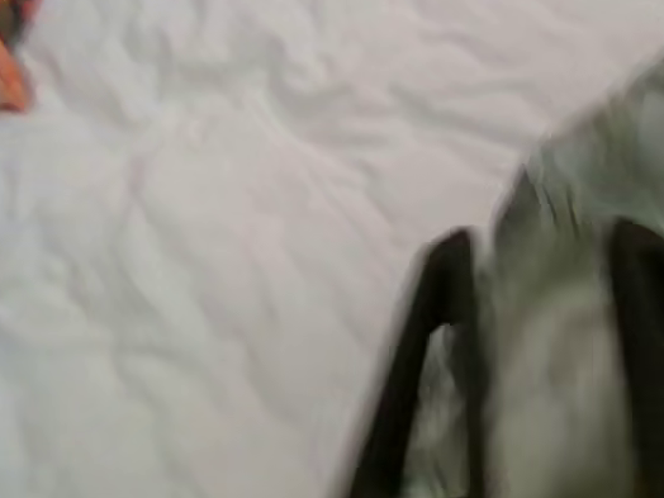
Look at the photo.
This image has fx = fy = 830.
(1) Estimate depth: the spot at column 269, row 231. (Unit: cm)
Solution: 53.9 cm.
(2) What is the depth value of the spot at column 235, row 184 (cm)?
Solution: The spot at column 235, row 184 sits about 57.0 cm away.
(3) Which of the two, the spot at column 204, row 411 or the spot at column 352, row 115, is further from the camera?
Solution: That would be the spot at column 352, row 115.
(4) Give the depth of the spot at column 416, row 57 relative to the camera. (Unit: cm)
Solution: 58.5 cm, roughly.
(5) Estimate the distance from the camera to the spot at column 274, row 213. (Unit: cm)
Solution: I'd say 54.7 cm.
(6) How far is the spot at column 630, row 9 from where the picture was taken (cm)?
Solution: Estimated at 54.6 cm.
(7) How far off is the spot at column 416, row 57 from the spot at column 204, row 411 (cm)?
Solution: I get 28.1 cm.
